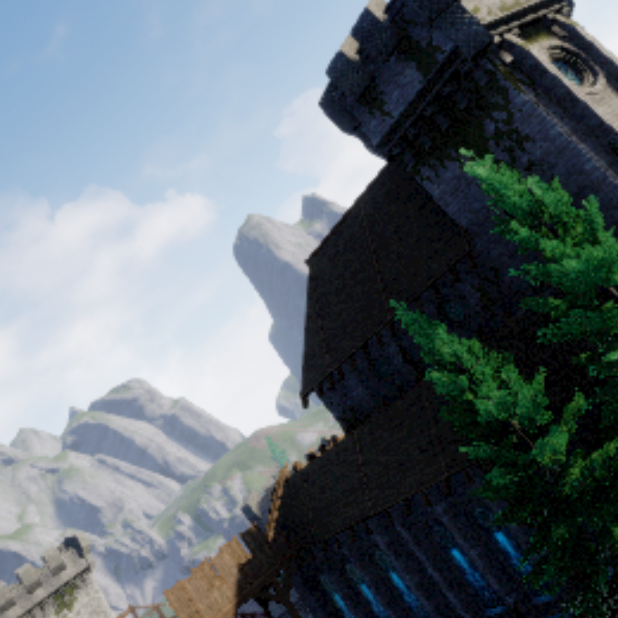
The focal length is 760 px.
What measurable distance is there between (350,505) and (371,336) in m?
8.42

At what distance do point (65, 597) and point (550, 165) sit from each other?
5801 centimetres

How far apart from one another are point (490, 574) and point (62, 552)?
4664cm

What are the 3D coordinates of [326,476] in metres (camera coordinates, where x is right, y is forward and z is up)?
(0.44, 41.59, -8.08)

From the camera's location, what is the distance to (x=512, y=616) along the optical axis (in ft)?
115

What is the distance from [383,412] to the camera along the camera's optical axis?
1462 inches

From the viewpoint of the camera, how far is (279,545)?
139 feet

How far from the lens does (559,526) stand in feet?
79.3

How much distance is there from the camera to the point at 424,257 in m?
33.4

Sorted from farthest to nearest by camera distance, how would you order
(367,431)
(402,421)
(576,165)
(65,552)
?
(65,552), (367,431), (402,421), (576,165)

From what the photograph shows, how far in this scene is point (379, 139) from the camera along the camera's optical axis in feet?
102

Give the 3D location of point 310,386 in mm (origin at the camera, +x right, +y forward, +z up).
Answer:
(-318, 42055, -3718)

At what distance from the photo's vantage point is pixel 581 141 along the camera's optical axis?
88.0ft

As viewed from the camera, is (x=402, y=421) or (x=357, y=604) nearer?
(x=402, y=421)

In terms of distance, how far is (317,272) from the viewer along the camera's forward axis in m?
42.0

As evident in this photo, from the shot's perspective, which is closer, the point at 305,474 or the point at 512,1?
the point at 512,1

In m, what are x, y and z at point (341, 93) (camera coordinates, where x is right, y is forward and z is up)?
(1.21, 31.08, 8.95)

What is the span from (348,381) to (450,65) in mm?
17765

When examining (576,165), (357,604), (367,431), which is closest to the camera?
(576,165)

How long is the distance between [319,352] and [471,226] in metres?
13.0

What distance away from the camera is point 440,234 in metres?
32.4

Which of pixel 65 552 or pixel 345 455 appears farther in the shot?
pixel 65 552

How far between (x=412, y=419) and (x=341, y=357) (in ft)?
18.0
